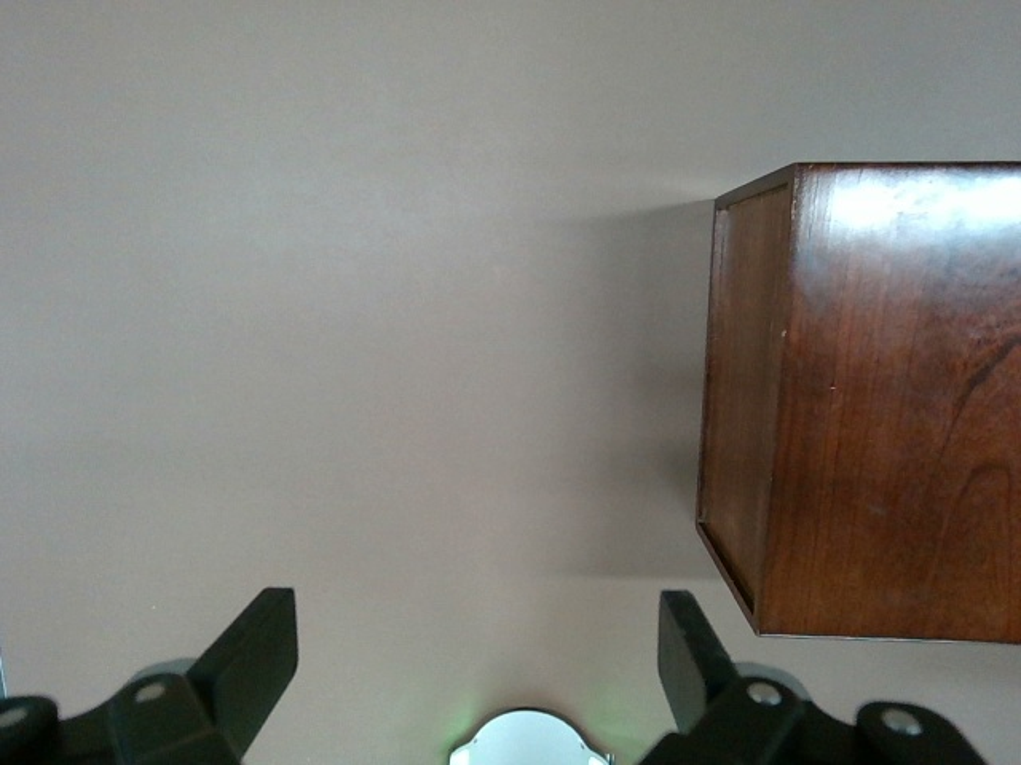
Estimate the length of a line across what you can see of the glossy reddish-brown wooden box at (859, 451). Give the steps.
True span ≈ 33.6 cm
Edges: (859, 164), (859, 635)
Span in the image = 635 − 164 = 471 px
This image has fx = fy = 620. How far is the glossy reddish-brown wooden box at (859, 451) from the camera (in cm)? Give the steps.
Distance from the camera = focal length × true span / span in the image = 620 × 33.6 / 471 = 44.2 cm
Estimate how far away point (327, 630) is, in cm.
71.9
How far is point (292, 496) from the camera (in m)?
0.690
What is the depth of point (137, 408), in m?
0.681
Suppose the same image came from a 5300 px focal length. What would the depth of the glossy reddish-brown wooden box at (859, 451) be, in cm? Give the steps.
Distance from the camera = focal length × true span / span in the image = 5300 × 33.6 / 471 = 378.1 cm
